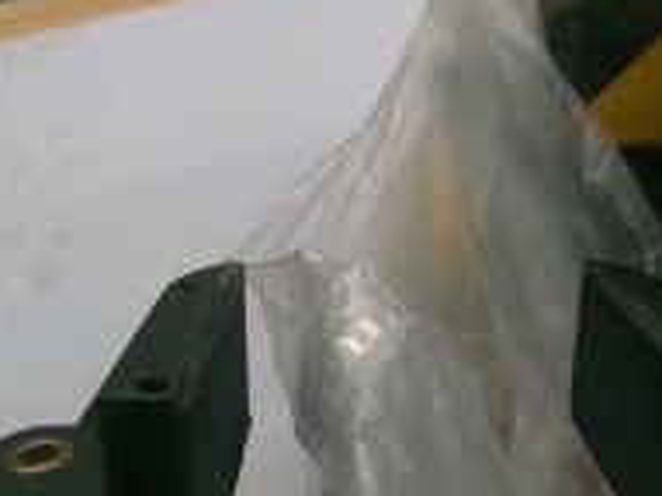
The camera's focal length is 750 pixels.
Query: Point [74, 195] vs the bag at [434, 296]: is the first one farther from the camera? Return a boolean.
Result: true
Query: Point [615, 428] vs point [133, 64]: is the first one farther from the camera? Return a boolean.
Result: false
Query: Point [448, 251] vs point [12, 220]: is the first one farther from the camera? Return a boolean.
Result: false
